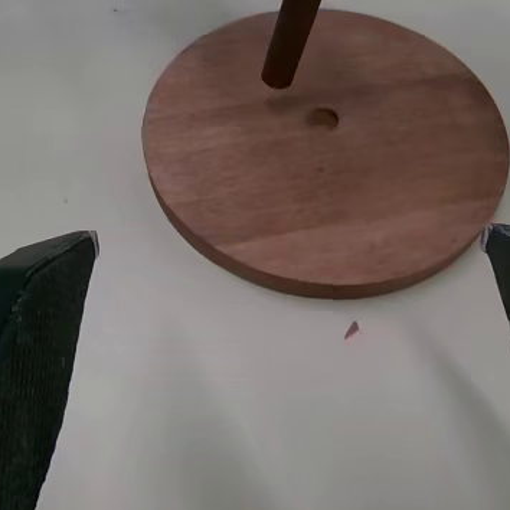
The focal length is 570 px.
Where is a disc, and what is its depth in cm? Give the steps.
Pixel: (342, 185)
Endpoints: (144, 154), (509, 154)
Size in pixels = 509 − 144 = 365 px
Actual size ≈ 13.9 cm
Distance from the camera = focal length × actual size ÷ size in pixels = 570 × 13.9 ÷ 365 = 21.7 cm
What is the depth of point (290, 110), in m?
0.23
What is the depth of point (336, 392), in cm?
17.2
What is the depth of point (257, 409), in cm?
16.8
